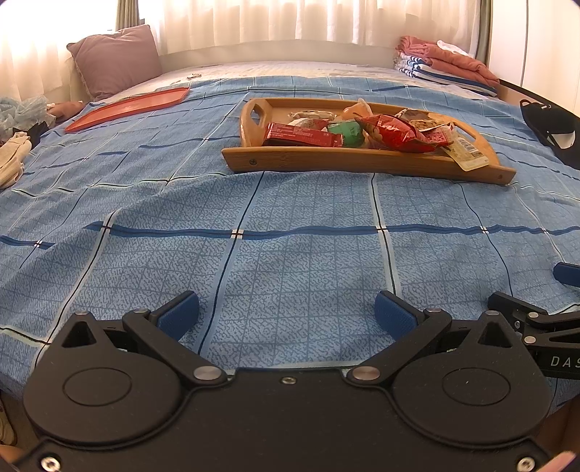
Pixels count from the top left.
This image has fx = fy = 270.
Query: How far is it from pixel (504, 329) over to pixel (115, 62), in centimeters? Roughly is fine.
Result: My estimate is 159cm.
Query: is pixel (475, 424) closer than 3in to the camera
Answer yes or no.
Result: yes
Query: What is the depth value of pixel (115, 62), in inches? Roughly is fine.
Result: Roughly 38in from the viewpoint.
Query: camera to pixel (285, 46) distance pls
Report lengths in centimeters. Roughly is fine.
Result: Estimated at 138cm.
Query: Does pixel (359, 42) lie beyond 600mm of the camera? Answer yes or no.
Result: yes
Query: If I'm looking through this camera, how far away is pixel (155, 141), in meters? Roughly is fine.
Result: Somewhere near 0.35m.
